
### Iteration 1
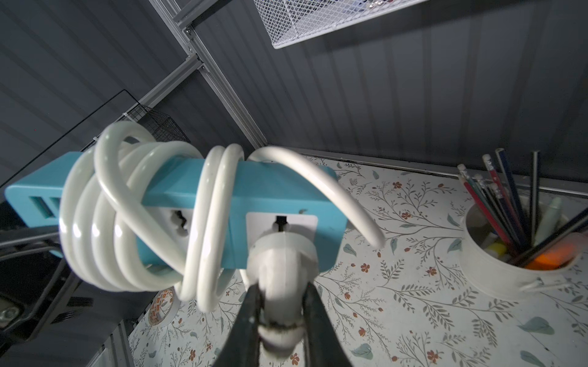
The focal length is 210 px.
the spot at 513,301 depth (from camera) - 28.6 centimeters

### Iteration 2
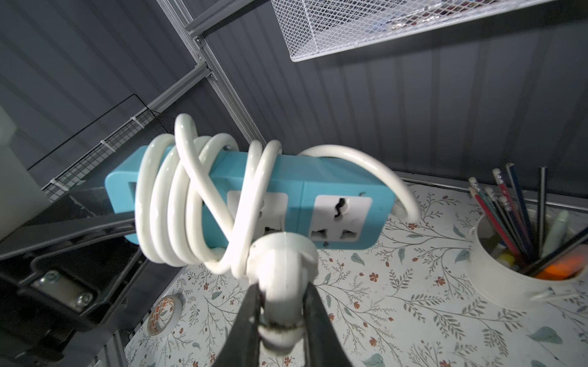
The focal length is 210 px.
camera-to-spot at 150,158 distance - 10.4 centimeters

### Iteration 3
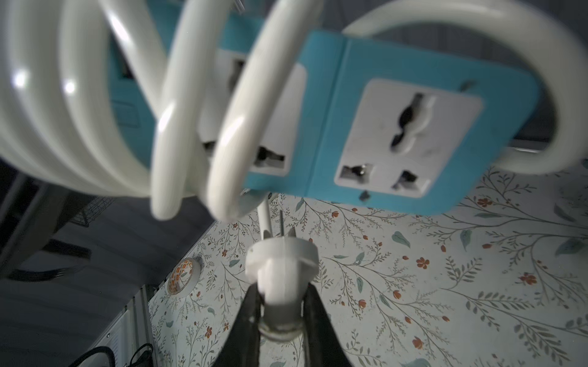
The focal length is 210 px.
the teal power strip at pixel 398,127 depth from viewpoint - 6.4 centimeters
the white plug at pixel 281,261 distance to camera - 7.9 centimeters
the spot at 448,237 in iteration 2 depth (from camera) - 39.4 centimeters
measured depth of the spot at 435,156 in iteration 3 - 6.7 centimeters
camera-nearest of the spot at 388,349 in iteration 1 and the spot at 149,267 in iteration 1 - the spot at 149,267 in iteration 1
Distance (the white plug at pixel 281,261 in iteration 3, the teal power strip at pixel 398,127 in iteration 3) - 5.9 centimeters
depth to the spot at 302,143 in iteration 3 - 6.6 centimeters
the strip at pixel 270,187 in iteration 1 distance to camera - 9.7 centimeters
